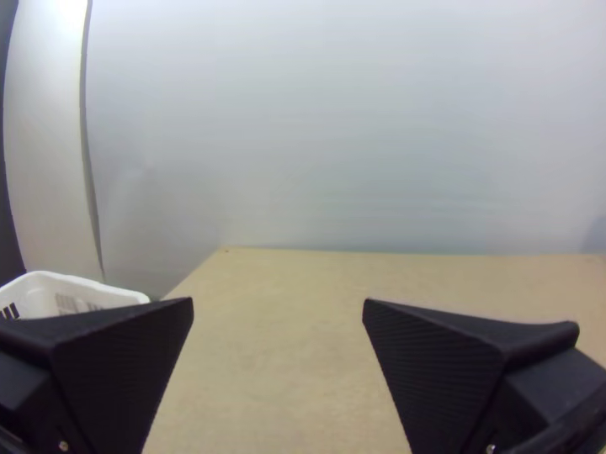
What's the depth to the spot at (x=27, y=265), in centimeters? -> Roughly 72.9 centimeters from the viewpoint.
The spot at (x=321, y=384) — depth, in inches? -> Roughly 8.6 inches.
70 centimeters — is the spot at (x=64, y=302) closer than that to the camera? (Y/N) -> Y.
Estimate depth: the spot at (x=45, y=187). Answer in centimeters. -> Close to 62.4 centimeters.
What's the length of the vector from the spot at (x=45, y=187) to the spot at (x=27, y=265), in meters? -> It comes to 0.394 meters.
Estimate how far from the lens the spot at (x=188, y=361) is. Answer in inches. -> 9.4 inches, roughly.
